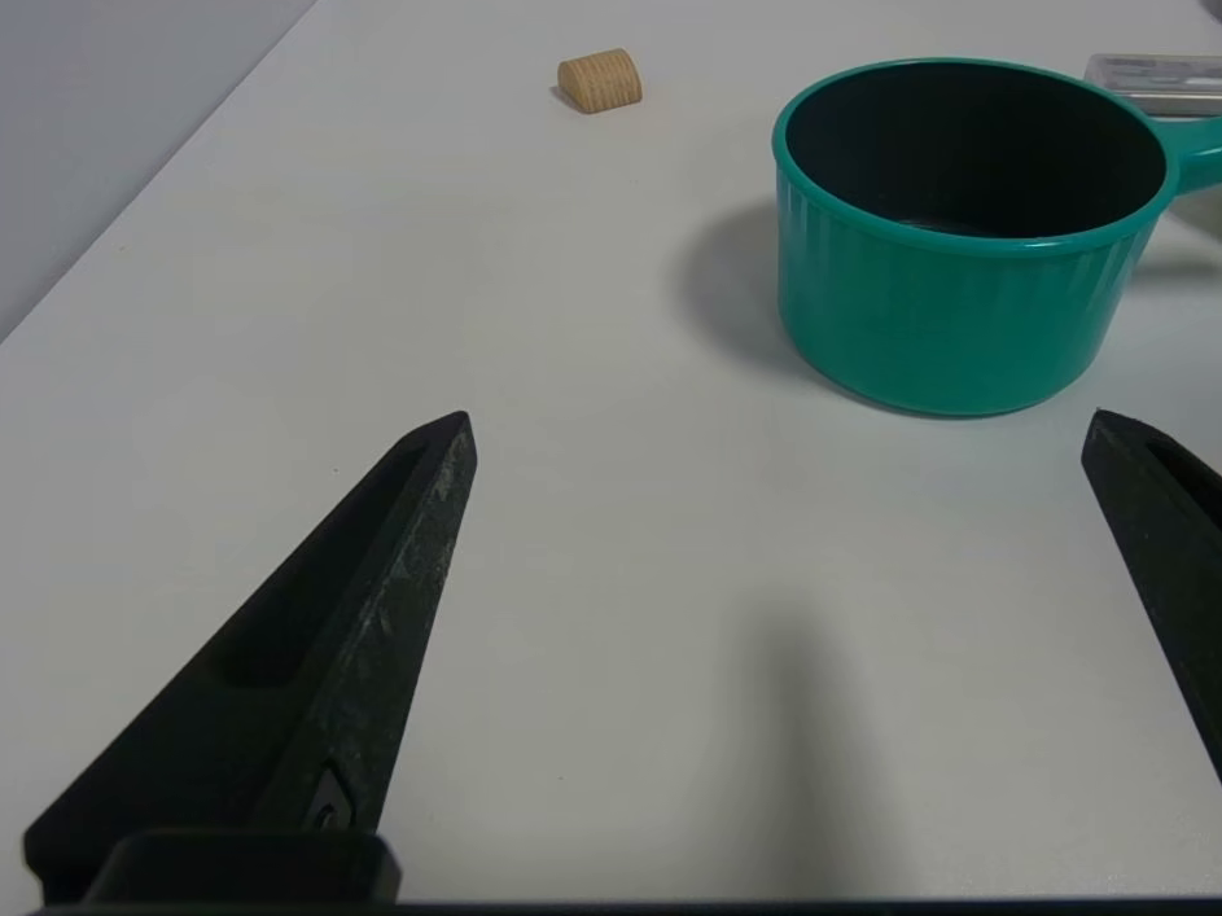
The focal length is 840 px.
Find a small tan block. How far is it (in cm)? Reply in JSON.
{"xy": [600, 82], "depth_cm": 39.2}
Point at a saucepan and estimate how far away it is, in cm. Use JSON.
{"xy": [980, 182], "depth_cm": 29.8}
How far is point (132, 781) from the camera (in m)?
0.064
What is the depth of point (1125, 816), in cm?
17.2
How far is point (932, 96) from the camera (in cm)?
28.2
